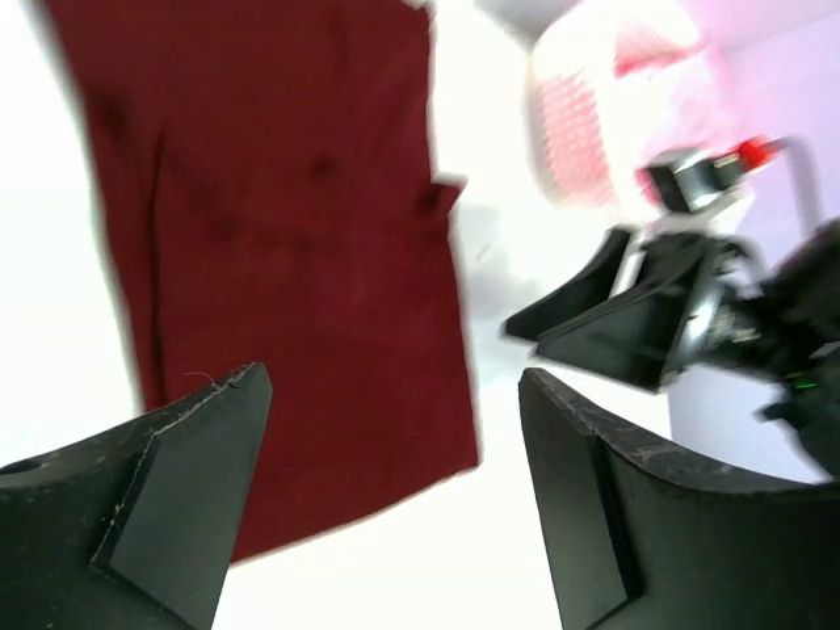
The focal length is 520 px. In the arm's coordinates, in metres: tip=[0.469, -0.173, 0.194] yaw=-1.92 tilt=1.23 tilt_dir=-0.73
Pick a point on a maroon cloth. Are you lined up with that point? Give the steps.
Maroon cloth: at (278, 210)
Going straight down, the gripper lands at: (174, 393)
Offset right in the image: about 0.049 m
Offset up in the image: about 0.110 m
Image right, in the arm's axes = (cos(yaw), sin(yaw)) = (cos(-1.92), sin(-1.92)) = (-0.342, -0.940)
Image up, in the arm's axes = (-sin(yaw), cos(yaw)) = (0.940, -0.342)
Move = offset right * image right + offset up * image up = 0.049 * (-0.342, -0.940) + 0.110 * (0.940, -0.342) = (0.087, -0.084) m
Goal = tip + move = (0.469, -0.173) + (0.087, -0.084) = (0.556, -0.257) m
Length of the move = sqrt(0.087^2 + (-0.084)^2) = 0.121 m
Lined up (within 0.02 m)? 0.121 >= 0.02, so no
